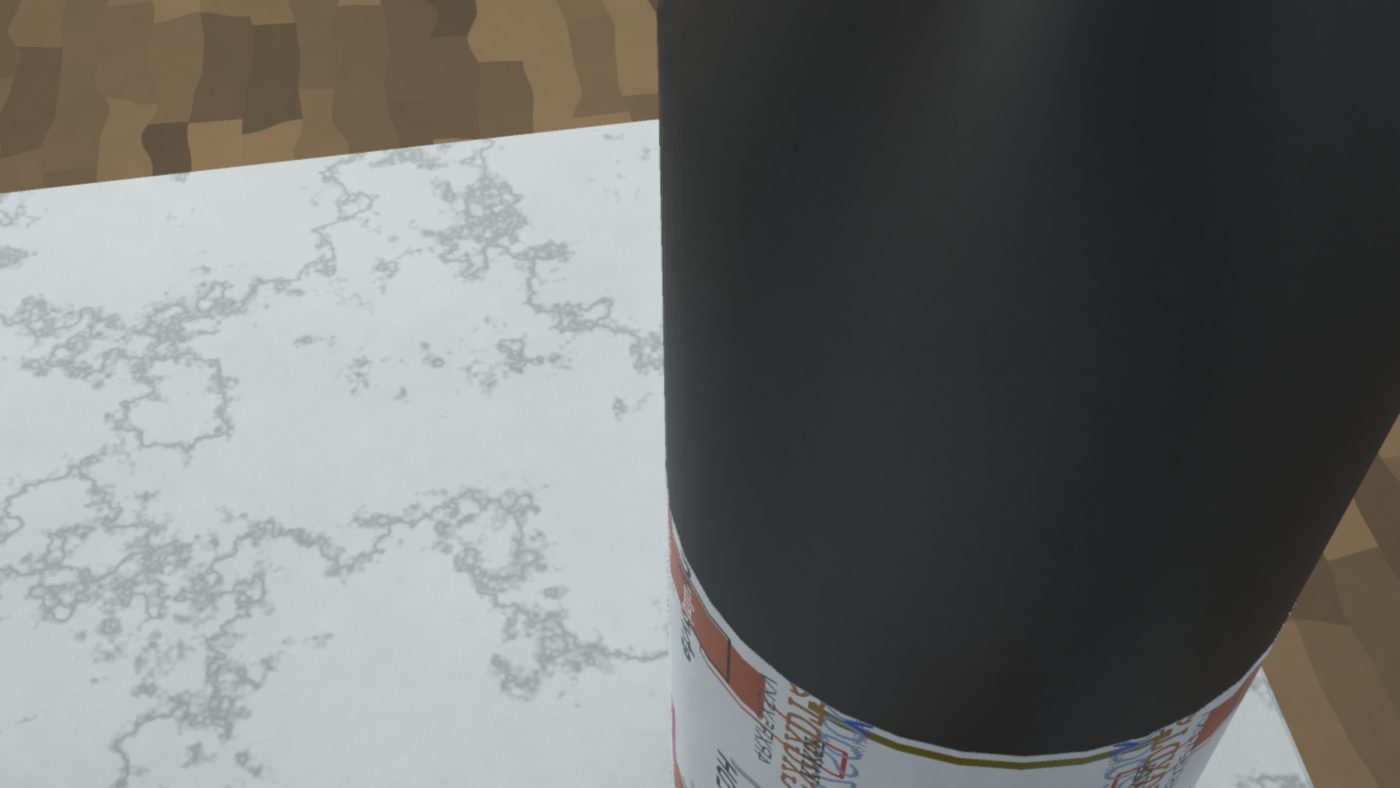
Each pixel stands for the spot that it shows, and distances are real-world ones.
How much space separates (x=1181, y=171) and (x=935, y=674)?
0.246ft

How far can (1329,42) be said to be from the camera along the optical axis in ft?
0.428

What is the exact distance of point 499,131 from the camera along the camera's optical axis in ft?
4.727

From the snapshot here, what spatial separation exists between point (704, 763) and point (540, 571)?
0.152 metres

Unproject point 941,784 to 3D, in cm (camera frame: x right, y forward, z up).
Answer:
(3.1, 20.8, -4.9)

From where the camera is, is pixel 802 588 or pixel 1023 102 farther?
pixel 802 588

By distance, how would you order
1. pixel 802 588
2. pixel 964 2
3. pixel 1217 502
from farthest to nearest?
pixel 802 588 > pixel 1217 502 > pixel 964 2

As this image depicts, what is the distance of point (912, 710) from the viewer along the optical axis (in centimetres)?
19.6

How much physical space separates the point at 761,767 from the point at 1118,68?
129 millimetres

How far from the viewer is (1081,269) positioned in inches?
5.40

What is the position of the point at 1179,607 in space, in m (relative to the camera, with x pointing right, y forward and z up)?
(0.051, 0.176, -0.023)

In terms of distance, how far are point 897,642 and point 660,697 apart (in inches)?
7.82

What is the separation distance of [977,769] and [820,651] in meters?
0.027

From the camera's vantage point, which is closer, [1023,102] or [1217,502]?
[1023,102]

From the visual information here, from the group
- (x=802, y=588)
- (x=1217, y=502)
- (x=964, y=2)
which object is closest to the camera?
(x=964, y=2)

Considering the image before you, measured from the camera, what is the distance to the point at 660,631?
38.8cm

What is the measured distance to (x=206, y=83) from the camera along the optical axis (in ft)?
4.849

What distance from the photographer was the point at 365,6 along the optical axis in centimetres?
154.6

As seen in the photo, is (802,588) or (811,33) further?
(802,588)

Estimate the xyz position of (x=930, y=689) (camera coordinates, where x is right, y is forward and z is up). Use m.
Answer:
(0.027, 0.191, -0.034)

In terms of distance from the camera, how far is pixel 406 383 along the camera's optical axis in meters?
0.434

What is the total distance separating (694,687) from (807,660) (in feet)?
0.143

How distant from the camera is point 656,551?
1.319 feet
